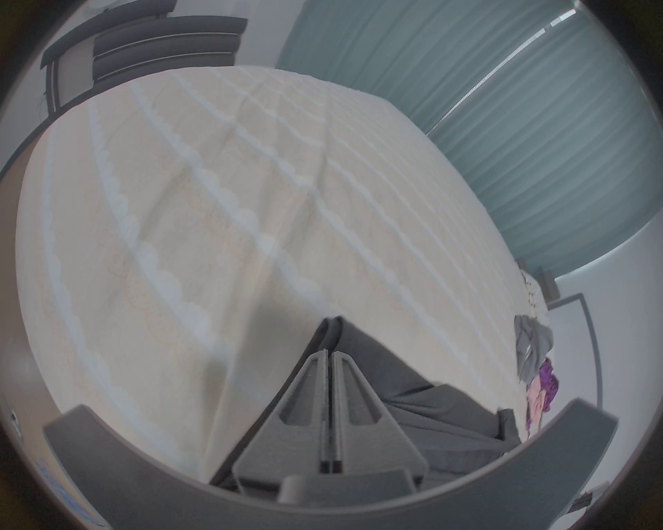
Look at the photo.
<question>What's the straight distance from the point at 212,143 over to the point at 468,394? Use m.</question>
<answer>0.456 m</answer>
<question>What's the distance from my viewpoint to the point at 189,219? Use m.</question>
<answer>0.114 m</answer>
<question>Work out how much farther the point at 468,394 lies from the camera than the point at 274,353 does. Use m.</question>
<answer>0.071 m</answer>
